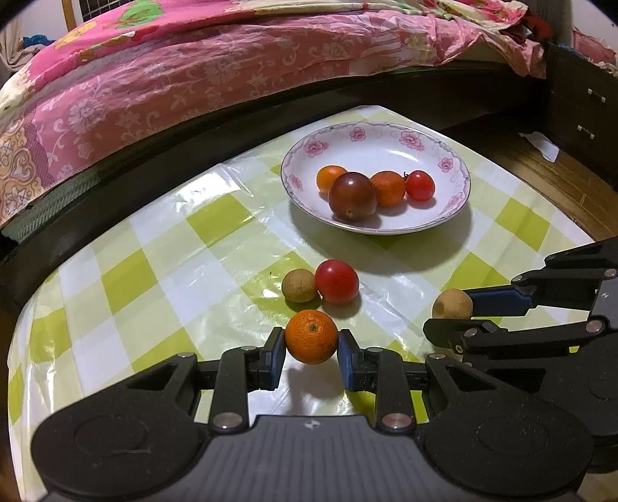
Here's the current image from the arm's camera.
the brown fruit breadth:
24 millimeters
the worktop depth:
237 millimeters
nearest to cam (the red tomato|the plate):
the red tomato
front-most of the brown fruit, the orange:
the orange
